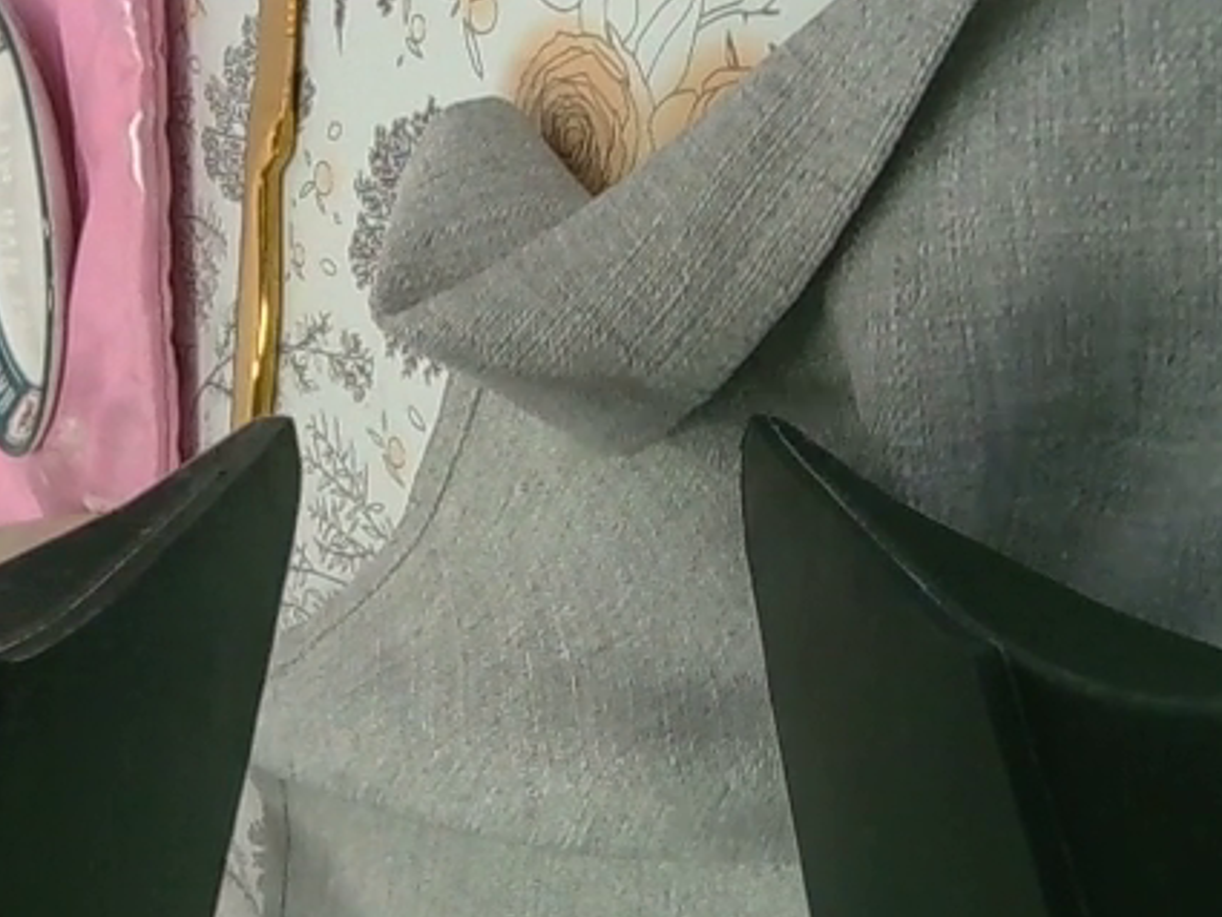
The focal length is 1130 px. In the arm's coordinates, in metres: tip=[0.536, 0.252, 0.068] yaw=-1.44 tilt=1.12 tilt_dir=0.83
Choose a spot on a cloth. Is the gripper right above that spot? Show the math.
Cloth: pixel (1059, 228)
Going straight down, the gripper lands at: (656, 417)
Error right in the image ≈ 0.051 m
Error up in the image ≈ 0.030 m
Image right, in the arm's axes = (cos(yaw), sin(yaw)) = (cos(-1.44), sin(-1.44)) = (0.130, -0.991)
Image up, in the arm's axes = (-sin(yaw), cos(yaw)) = (0.991, 0.130)
Move = error right × image right + error up × image up = 0.051 × (0.130, -0.991) + 0.030 × (0.991, 0.130) = (0.036, -0.047) m
New position = tip + move = (0.536, 0.252) + (0.036, -0.047) = (0.572, 0.205) m
Length of the move = √(0.036² + (-0.047)²) = 0.059 m
Lined up (within 0.02 m)? 0.059 ≥ 0.02, so no
